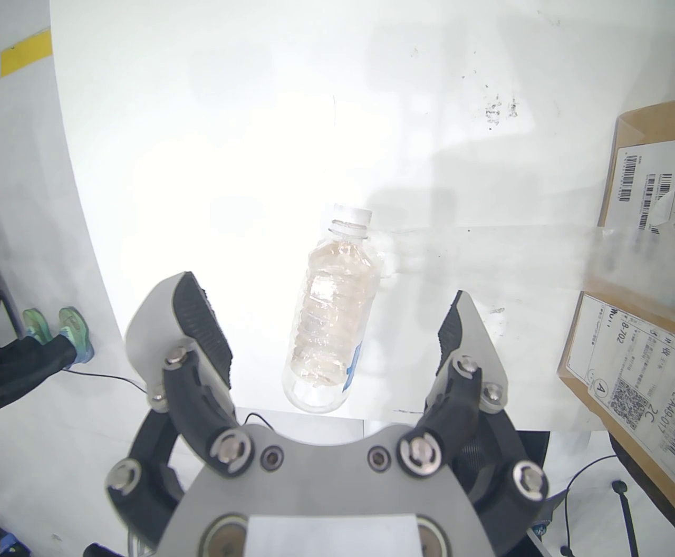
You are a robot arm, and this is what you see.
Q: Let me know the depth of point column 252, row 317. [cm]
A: 27.7 centimetres.
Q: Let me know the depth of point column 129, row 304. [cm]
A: 29.5 centimetres.
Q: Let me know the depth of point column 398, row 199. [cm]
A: 21.6 centimetres.
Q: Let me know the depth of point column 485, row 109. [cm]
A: 18.4 centimetres.
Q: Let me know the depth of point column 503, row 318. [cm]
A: 23.5 centimetres.
